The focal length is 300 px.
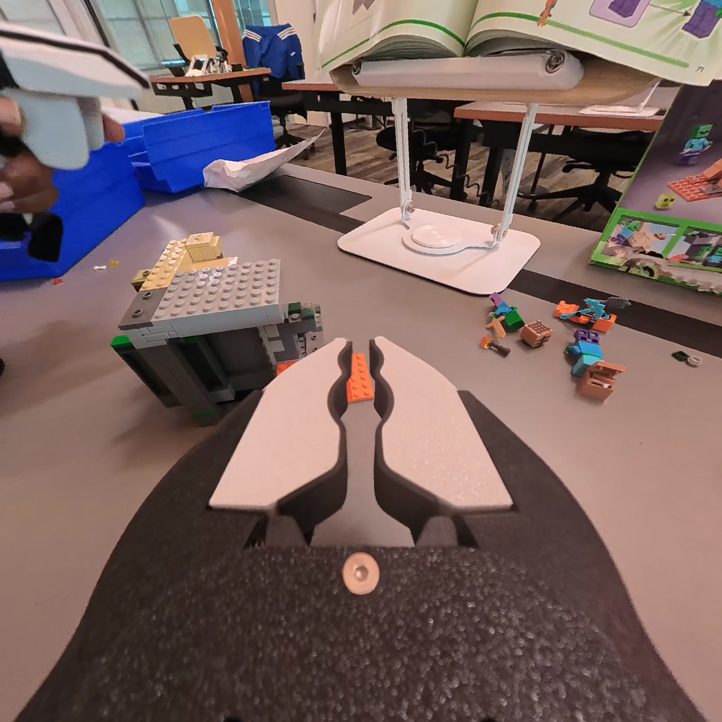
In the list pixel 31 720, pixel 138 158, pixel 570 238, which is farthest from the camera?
pixel 138 158

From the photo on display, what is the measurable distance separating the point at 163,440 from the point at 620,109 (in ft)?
5.555

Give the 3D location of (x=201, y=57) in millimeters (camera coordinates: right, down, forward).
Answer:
(-1317, -2511, 2504)

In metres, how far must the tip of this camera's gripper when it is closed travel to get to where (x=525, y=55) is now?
0.264

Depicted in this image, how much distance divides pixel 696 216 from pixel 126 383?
1.717ft

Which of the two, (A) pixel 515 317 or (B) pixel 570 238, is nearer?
(A) pixel 515 317

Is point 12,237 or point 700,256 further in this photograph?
point 700,256

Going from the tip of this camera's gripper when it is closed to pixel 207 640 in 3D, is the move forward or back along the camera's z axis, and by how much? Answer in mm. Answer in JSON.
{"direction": "back", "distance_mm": 101}

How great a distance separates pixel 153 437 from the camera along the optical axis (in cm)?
21.8

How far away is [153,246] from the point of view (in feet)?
1.446

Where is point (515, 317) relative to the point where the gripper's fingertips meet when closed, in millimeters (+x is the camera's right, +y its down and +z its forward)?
(136, -30, 122)

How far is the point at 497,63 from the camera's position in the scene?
0.230m

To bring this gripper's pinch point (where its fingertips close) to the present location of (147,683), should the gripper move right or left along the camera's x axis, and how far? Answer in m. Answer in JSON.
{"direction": "left", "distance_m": 0.028}

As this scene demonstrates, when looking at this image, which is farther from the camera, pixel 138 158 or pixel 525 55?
pixel 138 158

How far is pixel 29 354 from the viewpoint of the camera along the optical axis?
0.290 m

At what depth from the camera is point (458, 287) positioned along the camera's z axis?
1.055 feet

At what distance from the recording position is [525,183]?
8.417ft

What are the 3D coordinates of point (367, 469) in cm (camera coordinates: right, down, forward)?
(0.4, 6.9, 19.3)

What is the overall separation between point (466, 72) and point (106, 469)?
0.401 m

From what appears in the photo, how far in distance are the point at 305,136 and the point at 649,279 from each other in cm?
523.5

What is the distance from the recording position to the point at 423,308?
30.5 cm

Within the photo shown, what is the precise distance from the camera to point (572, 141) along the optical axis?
4.161ft

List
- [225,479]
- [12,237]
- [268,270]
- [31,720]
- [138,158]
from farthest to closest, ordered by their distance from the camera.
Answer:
[138,158] → [12,237] → [268,270] → [225,479] → [31,720]

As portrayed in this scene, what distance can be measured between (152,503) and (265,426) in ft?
0.094

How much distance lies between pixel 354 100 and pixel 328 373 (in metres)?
2.250

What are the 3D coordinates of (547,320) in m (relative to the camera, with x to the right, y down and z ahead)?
(0.174, -0.038, 0.282)

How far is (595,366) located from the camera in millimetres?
213
